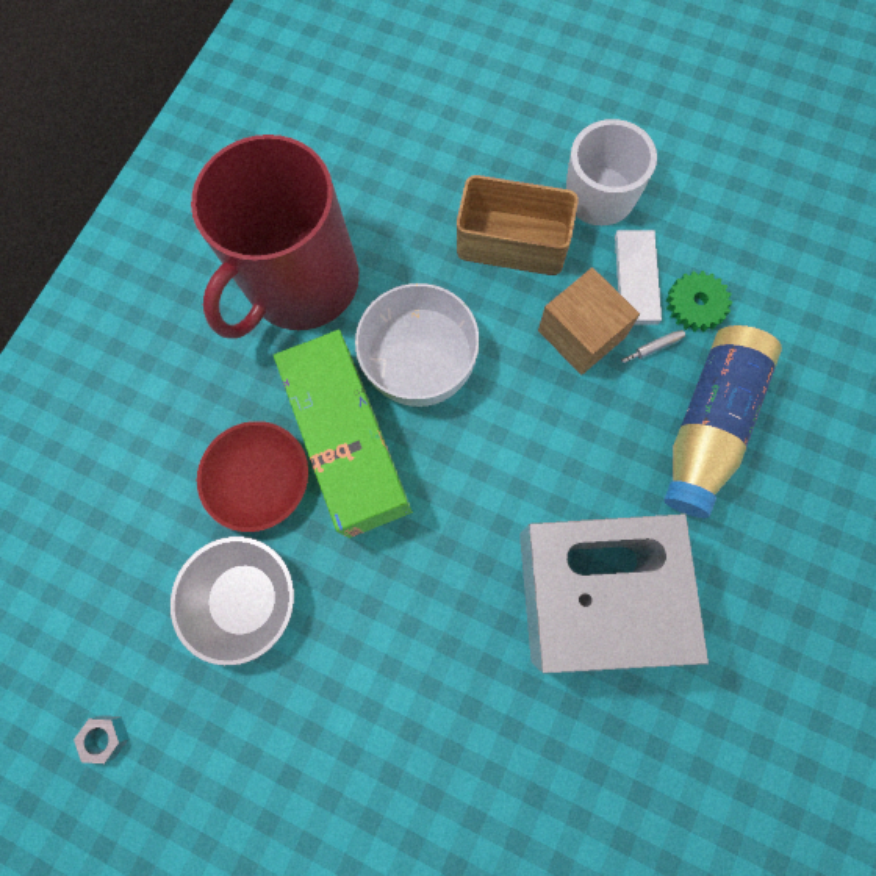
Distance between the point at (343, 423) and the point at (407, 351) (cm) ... 8.8
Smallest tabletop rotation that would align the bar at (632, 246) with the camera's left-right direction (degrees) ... 89
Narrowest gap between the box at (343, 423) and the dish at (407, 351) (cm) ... 0.4
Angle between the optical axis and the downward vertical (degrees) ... 14
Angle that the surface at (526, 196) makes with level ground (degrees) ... 90
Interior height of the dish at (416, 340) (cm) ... 3.0
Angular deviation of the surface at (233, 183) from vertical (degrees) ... 0
